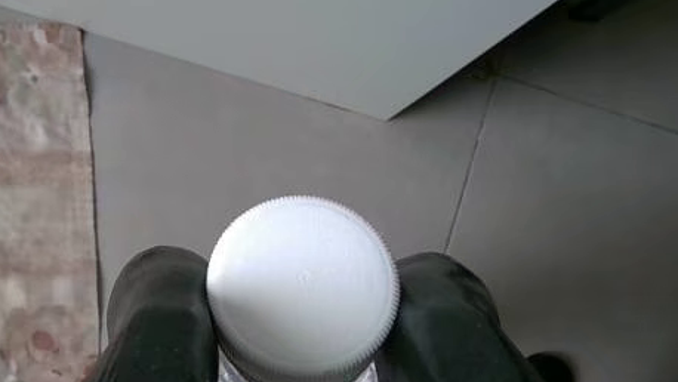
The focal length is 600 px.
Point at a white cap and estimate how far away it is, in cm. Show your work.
Pixel: (302, 286)
Endpoints: (244, 375), (353, 211)
Size in pixels = √((353 - 244)² + (375 - 211)²) = 197 px
Real size ≈ 2.8 cm
Distance = focal length · real size / size in pixels = 600 · 2.8 / 197 = 8.5 cm
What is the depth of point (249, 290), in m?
0.08
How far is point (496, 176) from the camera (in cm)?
65.3
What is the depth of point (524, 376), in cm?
6.5
